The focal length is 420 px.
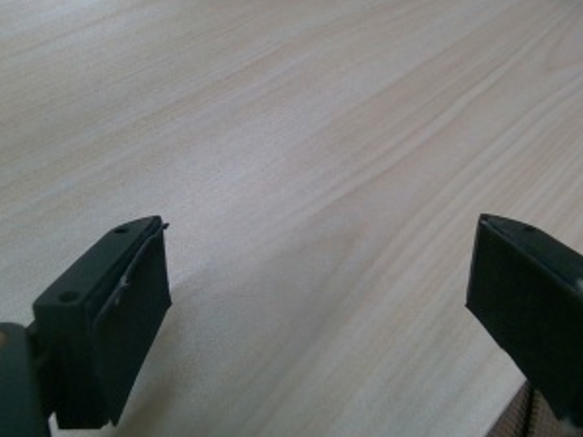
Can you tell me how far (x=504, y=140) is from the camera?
0.583 feet

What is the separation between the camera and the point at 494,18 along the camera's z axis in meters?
0.210

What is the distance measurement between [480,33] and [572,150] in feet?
0.226

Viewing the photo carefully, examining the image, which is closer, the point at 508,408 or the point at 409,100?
the point at 508,408

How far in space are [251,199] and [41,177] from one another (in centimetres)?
6.5

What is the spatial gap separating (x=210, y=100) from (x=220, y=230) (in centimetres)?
5.1

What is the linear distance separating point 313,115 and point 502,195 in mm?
80

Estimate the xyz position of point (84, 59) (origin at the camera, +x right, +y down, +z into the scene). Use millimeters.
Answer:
(-74, -57, 146)

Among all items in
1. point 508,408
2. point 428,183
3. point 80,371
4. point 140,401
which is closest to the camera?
point 80,371

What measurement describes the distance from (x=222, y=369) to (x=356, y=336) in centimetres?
4.2

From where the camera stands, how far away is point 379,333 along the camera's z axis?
0.133 meters

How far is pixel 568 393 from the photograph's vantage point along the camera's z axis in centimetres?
7.1

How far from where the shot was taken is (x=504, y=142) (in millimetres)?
177

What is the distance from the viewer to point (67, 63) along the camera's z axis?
0.471ft

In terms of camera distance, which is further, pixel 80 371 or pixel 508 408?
pixel 508 408

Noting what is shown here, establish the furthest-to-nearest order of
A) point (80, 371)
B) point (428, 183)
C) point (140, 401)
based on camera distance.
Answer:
point (428, 183) → point (140, 401) → point (80, 371)

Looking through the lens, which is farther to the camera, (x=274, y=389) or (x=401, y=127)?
(x=401, y=127)

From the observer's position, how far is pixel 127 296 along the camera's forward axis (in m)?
0.075

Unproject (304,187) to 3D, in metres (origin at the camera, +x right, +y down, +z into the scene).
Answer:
(0.004, -0.011, 0.146)

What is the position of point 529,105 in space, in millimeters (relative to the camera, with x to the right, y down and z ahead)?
(106, -50, 190)

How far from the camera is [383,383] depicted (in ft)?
0.416

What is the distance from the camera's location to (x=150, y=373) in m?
0.113
